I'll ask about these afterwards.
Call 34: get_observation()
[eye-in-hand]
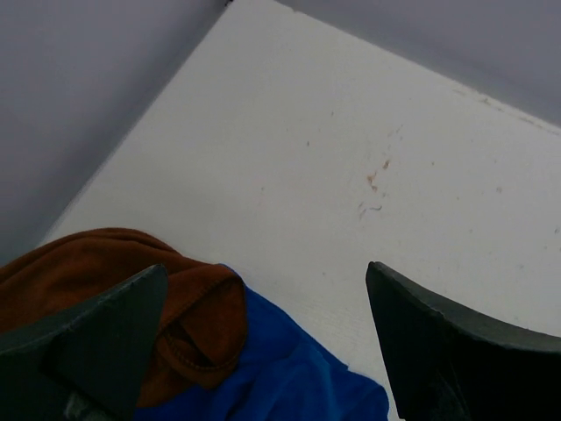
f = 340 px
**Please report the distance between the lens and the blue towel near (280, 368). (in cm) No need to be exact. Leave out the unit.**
28

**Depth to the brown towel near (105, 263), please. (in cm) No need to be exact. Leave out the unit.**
32

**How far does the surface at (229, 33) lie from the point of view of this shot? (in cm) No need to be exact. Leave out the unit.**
50

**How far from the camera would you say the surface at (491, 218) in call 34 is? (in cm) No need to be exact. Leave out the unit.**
45

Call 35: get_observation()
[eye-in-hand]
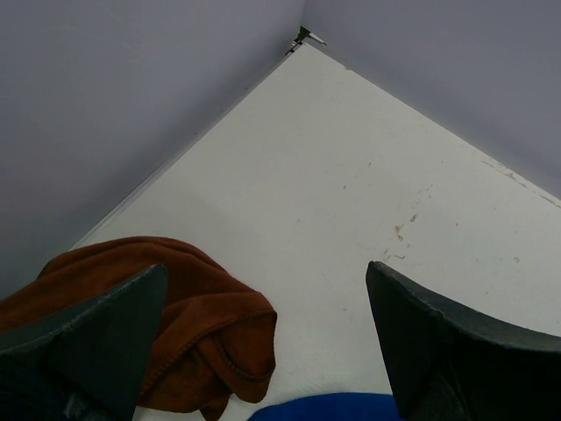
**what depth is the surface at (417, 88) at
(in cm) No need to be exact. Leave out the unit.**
60

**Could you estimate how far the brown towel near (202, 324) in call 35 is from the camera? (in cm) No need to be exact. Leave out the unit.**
32

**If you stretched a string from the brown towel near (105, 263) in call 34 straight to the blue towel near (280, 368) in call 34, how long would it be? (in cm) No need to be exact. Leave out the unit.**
19

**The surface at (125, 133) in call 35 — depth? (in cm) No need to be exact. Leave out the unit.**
39

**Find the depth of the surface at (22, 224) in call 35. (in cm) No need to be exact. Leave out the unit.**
33

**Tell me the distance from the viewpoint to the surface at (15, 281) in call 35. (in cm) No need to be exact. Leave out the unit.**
35

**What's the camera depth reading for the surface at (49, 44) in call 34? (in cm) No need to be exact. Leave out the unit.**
30

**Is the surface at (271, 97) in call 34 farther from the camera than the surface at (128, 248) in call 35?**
yes

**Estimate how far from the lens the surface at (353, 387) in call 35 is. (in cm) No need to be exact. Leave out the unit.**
37

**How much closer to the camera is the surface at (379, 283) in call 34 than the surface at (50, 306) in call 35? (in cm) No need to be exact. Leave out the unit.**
20

